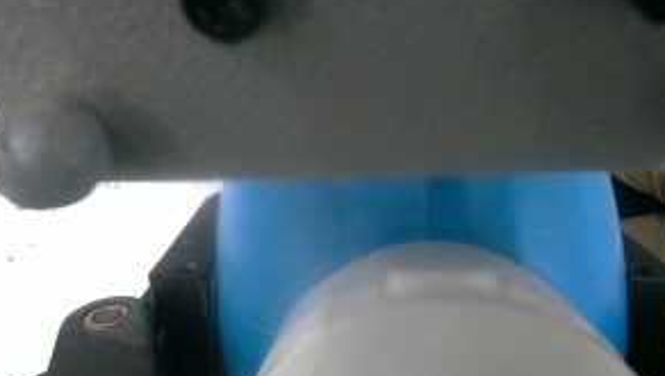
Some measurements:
Locate the blue shoulder and estimate the distance from the camera (cm).
x=315, y=247, 7.6 centimetres
Find a white cap and give the pixel.
x=452, y=370
Report the point-to-point distance between the grey plate at x=372, y=42 and the spot at pixel x=233, y=354. Give it in cm.
Approximately 6.0 centimetres.
